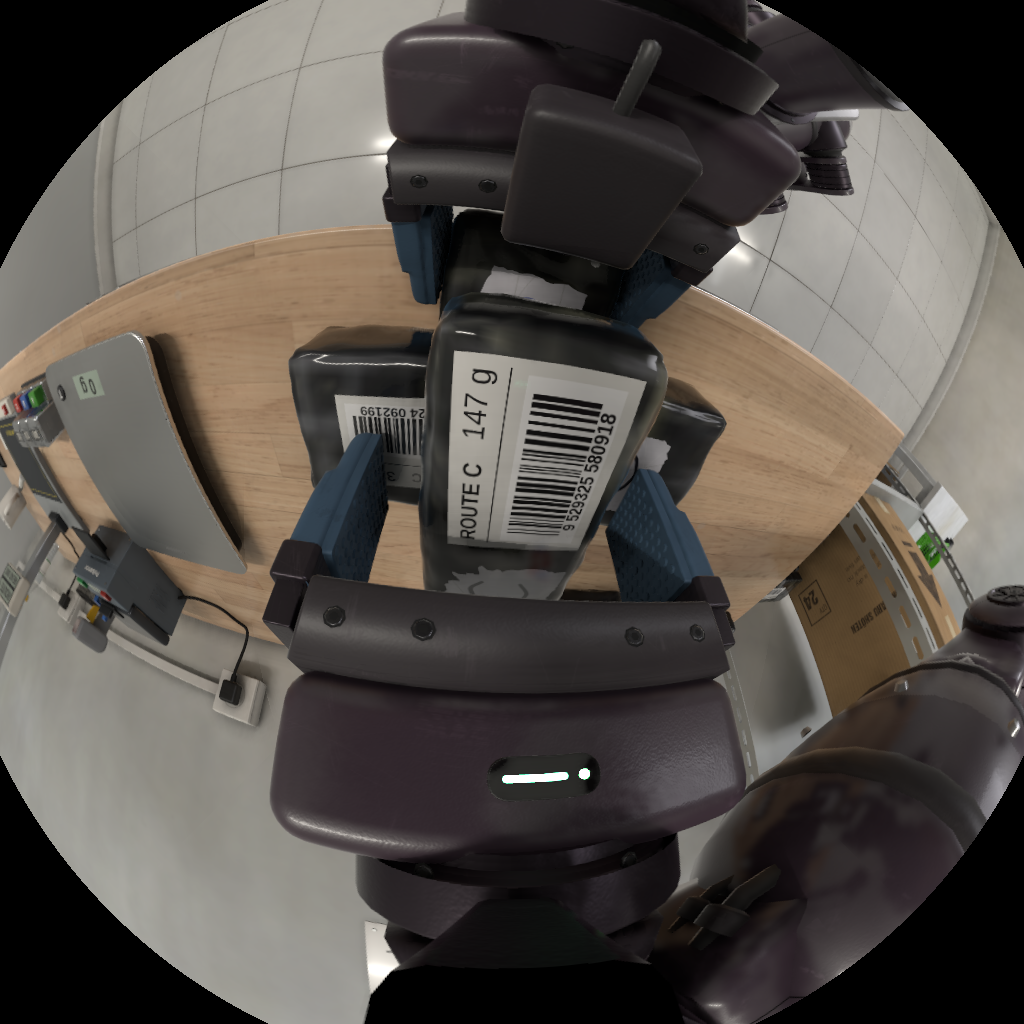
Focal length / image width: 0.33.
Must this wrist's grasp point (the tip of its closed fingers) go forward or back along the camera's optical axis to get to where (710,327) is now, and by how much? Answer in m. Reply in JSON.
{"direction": "forward", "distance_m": 0.026}

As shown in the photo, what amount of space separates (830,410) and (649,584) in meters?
0.255

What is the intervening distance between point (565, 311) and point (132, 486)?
1.328 ft

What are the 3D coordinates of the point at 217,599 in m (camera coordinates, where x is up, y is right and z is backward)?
(-0.143, -0.483, -0.401)

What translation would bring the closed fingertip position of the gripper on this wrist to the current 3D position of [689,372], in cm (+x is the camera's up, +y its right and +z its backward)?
(7.7, 11.1, -4.8)

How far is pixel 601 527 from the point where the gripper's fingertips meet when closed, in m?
0.171

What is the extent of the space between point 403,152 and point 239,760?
29.26 inches

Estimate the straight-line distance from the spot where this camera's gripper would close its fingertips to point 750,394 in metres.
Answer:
0.189

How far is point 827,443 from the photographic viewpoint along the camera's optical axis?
210 mm

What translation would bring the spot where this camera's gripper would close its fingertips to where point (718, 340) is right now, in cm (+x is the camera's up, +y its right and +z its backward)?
(9.4, 12.6, -3.1)

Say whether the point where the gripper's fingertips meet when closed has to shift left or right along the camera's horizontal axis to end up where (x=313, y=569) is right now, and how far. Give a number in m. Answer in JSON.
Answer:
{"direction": "left", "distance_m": 0.045}

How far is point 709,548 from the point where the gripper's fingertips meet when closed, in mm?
277

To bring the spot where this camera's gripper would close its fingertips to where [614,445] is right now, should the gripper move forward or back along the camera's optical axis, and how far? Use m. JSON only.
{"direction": "back", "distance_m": 0.051}

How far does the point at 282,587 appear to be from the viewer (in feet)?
0.214

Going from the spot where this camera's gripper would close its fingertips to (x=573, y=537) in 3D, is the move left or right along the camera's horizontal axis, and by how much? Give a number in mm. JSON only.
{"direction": "right", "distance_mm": 21}

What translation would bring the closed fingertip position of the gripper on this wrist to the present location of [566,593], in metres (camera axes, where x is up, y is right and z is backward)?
(-0.093, 0.057, -0.208)

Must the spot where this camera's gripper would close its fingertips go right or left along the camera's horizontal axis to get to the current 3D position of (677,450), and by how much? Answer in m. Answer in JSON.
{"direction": "right", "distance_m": 0.069}

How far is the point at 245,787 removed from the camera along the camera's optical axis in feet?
1.026

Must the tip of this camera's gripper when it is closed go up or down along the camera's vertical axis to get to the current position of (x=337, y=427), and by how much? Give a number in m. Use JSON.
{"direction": "up", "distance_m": 0.023}

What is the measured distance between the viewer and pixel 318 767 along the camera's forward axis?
0.122 ft
